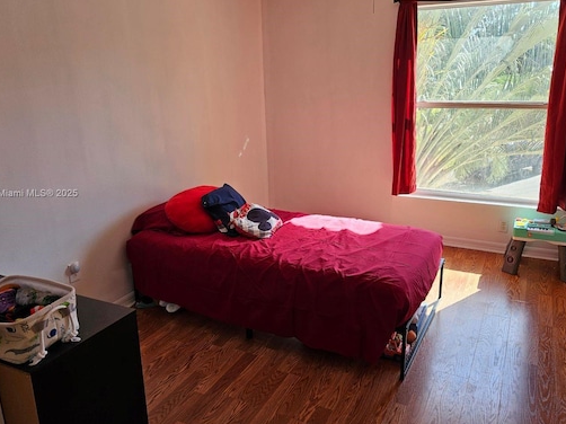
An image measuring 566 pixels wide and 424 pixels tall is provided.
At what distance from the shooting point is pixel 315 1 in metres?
4.12

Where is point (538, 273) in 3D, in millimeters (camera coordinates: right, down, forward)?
(2018, 484, 3572)

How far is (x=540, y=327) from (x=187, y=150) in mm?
2772

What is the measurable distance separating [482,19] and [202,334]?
10.7 ft

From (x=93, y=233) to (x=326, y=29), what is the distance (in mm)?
2726

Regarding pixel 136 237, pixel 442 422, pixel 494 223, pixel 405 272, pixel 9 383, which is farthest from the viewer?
pixel 494 223

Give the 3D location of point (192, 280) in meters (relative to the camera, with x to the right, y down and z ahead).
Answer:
(-0.57, 0.42, 2.88)

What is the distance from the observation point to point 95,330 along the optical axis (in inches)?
60.5

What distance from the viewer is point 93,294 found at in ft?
9.85

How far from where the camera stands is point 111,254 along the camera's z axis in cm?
309

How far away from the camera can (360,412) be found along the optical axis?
2195 millimetres

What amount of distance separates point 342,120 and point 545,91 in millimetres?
1711

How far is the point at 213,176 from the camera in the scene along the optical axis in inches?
157

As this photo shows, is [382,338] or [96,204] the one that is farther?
[96,204]

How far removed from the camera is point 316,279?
8.21ft

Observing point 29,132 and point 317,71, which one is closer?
point 29,132

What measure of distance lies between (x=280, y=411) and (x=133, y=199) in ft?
5.79

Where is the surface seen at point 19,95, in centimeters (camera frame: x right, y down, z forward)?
(-138, -61, 240)

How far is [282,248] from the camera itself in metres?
2.85

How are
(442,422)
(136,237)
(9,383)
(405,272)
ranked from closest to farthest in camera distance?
(9,383)
(442,422)
(405,272)
(136,237)

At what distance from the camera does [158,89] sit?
10.7ft

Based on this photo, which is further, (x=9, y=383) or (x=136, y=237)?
(x=136, y=237)

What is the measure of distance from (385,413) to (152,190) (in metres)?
2.16
